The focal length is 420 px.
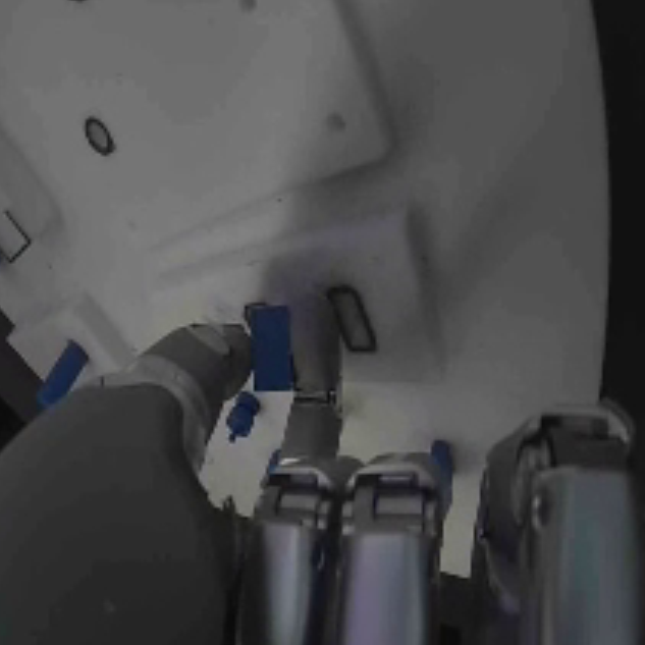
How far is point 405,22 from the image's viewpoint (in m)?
0.089

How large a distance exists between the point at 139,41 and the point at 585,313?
13.8 cm

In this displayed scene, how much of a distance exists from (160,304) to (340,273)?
0.088 meters

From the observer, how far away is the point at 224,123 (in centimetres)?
11.0

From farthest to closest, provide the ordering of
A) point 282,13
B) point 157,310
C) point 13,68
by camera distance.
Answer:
1. point 157,310
2. point 13,68
3. point 282,13

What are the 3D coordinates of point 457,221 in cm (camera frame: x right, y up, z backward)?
(3.7, 2.3, -11.4)

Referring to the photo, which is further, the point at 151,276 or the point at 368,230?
the point at 151,276

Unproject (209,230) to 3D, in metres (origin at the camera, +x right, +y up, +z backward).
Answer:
(-0.041, 0.028, -0.149)

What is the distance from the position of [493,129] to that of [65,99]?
13.1 centimetres

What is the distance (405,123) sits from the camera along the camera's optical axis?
103 mm

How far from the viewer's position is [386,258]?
11.9 cm

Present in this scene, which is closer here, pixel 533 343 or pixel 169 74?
pixel 169 74

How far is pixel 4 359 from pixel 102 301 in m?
0.309

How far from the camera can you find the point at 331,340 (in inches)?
5.42

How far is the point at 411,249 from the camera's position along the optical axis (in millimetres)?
117

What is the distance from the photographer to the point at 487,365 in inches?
5.46

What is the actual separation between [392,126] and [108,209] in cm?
11.0

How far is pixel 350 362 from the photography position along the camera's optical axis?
0.497ft

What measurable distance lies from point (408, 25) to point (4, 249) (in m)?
0.201

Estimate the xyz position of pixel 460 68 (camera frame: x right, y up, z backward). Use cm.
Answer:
(3.3, 4.7, -9.0)

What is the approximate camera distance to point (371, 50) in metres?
0.095

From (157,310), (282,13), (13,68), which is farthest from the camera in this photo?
(157,310)

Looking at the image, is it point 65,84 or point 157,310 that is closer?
point 65,84
